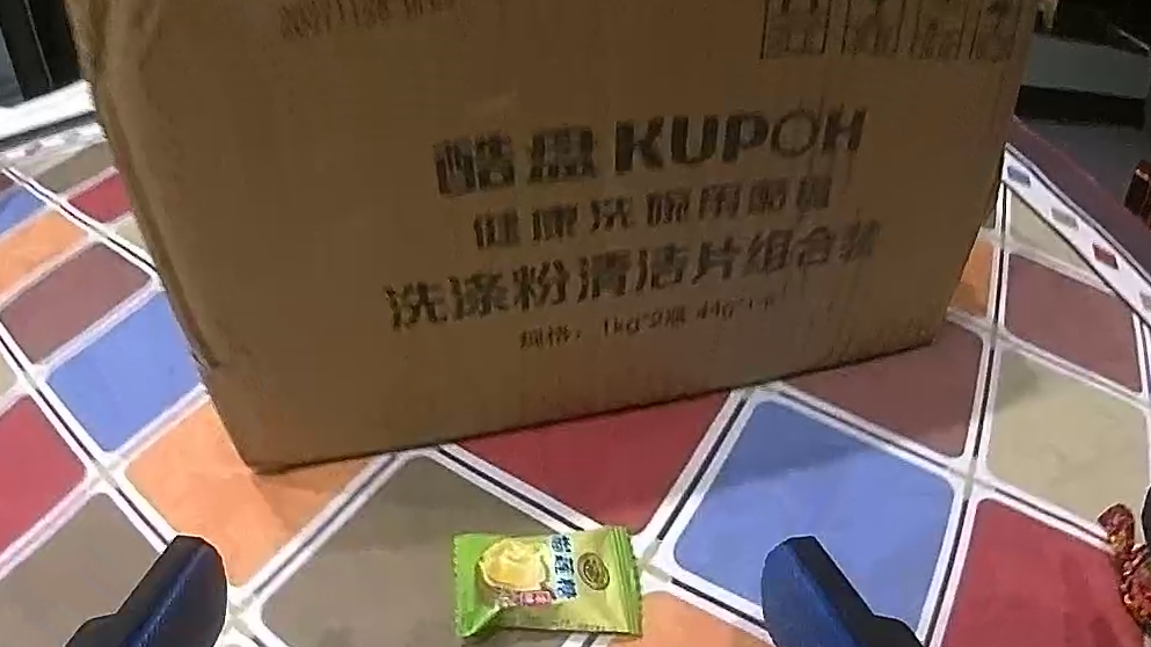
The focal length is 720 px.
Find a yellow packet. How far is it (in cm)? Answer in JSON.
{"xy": [561, 581], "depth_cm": 15.6}
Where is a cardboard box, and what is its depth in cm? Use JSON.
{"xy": [543, 131], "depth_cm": 14.1}
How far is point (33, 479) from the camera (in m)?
0.205
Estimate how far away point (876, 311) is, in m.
0.196
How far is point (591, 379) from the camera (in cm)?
19.4
